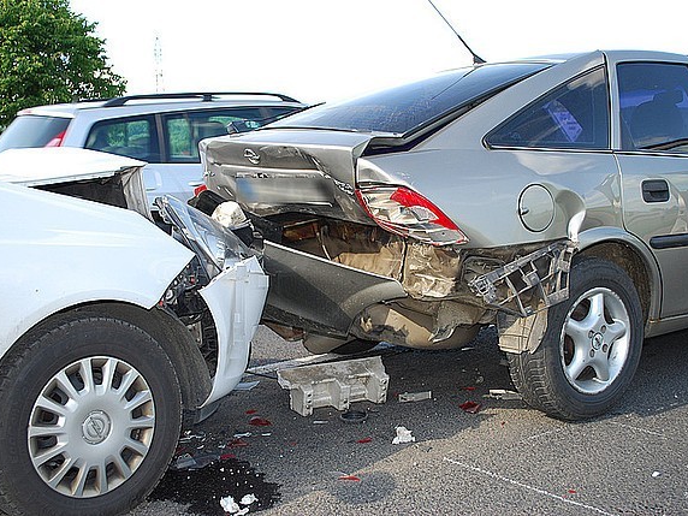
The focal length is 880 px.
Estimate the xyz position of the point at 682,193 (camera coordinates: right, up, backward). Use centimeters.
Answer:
(184, 35, -481)

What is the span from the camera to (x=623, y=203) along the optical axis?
14.8ft

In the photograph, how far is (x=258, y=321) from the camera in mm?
3897

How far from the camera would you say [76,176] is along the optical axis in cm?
382

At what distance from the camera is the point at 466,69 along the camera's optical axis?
501 centimetres

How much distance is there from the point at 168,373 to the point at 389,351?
2686mm

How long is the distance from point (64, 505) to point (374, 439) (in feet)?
5.23

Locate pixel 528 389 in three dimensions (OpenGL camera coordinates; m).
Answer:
(0.91, -0.65, -4.34)

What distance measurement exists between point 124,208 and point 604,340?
8.12 feet

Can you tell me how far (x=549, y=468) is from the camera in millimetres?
3888

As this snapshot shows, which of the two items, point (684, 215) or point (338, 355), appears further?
point (338, 355)

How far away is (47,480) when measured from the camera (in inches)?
125

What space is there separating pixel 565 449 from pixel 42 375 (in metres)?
2.38

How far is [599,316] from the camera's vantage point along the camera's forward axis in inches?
177

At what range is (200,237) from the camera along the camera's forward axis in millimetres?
3813

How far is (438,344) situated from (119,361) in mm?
1737

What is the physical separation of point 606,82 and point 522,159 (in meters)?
0.87

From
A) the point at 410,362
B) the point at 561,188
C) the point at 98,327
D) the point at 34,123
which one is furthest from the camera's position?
the point at 34,123

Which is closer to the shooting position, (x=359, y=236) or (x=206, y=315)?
(x=206, y=315)

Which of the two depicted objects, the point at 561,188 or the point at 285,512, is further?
the point at 561,188

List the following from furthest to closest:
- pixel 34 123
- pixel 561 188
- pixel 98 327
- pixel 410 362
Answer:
1. pixel 34 123
2. pixel 410 362
3. pixel 561 188
4. pixel 98 327

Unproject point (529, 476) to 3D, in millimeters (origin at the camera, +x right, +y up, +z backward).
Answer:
(799, -941, -3793)

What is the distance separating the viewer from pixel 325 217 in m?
4.43
